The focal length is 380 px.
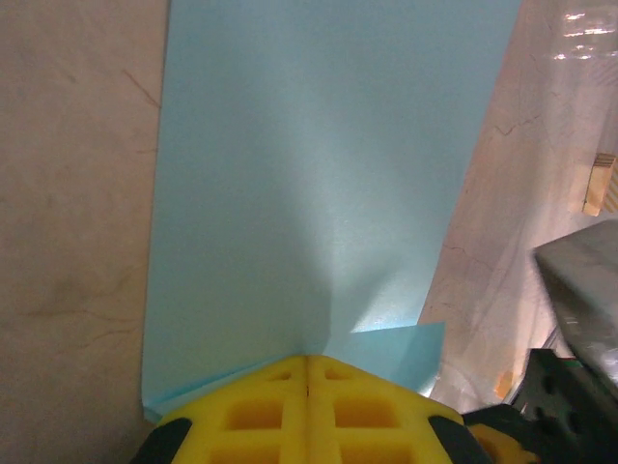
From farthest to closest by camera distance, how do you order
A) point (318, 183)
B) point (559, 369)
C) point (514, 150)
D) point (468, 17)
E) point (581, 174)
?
point (581, 174)
point (514, 150)
point (559, 369)
point (468, 17)
point (318, 183)

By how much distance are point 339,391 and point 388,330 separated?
5.9cm

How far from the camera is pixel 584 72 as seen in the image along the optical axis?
0.801ft

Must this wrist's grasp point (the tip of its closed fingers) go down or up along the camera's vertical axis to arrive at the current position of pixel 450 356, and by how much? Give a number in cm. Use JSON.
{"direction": "down", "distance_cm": 2.6}

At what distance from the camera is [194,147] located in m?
0.06

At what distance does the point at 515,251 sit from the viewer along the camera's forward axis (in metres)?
0.23

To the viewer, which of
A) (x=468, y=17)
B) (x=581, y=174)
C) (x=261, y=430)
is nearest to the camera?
(x=261, y=430)

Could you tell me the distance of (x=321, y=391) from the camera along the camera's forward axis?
2.82 inches

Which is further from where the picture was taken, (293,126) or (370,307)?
(370,307)

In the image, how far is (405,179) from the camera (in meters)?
0.11

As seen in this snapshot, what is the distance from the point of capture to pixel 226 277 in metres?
0.07

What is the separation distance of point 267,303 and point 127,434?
0.03 metres

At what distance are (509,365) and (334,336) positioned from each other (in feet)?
0.96

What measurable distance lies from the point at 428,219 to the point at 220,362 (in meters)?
0.08

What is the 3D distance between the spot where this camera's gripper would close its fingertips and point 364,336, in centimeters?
2.9

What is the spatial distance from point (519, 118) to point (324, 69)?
0.449 ft

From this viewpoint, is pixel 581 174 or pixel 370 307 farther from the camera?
pixel 581 174

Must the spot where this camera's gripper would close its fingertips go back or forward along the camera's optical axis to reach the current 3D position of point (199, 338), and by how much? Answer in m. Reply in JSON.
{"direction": "back", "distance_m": 0.024}

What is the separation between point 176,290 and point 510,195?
0.599 ft

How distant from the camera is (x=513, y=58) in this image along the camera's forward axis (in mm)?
146

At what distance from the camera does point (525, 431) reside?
0.401ft

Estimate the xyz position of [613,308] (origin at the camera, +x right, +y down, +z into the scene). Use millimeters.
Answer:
(69, 17, 84)

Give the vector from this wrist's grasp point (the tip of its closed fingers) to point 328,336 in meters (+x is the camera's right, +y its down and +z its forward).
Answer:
(0.006, -0.008, 0.008)

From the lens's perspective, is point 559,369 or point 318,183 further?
point 559,369

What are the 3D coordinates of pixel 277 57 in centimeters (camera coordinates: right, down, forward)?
(-0.4, -3.0, 6.5)

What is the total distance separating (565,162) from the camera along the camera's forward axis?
0.28 meters

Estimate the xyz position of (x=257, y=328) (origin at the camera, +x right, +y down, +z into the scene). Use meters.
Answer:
(-0.010, 0.020, 0.079)
